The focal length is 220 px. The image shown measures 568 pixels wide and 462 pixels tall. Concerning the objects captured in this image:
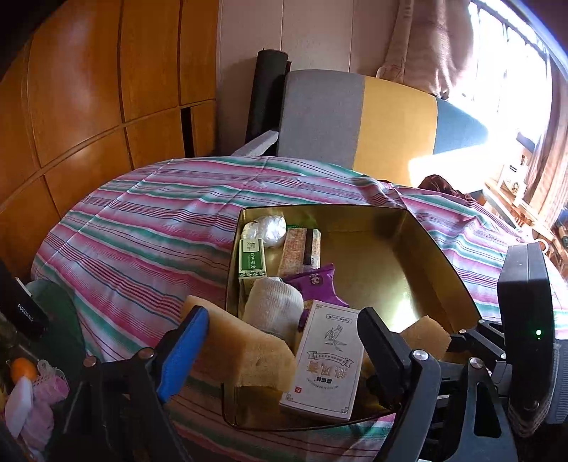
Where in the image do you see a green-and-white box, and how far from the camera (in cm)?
(253, 263), 25.4 cm

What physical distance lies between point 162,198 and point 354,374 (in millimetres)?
485

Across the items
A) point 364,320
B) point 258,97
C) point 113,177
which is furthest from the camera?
point 258,97

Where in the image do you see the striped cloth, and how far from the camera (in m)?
(141, 231), 0.340 m

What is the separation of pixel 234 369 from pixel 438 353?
0.543ft

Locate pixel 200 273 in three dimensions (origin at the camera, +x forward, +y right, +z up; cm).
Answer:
(27.8, -11.0, -3.4)

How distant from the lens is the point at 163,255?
301mm

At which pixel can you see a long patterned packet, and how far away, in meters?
(300,248), 0.291 meters

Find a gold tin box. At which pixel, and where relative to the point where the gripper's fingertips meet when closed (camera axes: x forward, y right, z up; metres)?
(419,248), offset (0.165, 0.216, 0.035)

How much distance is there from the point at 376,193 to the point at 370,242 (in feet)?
0.553

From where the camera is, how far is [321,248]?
320mm

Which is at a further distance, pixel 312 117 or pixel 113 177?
pixel 312 117

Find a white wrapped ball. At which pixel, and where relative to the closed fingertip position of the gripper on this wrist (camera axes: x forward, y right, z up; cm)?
[271, 229], offset (17.4, -1.5, 6.2)

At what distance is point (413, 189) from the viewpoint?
21.27 inches

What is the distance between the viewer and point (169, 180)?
50.2 centimetres

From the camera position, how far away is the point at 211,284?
266 mm

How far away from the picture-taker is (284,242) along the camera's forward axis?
0.309m

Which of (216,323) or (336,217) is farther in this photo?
(336,217)

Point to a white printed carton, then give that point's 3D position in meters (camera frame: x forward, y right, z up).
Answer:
(328,359), at (0.145, 0.034, -0.082)

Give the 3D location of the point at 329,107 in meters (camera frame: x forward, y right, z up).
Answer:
(0.835, 0.215, 0.648)

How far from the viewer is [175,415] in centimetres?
14.3

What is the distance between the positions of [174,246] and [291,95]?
92.9 cm

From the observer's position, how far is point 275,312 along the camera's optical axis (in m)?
0.189
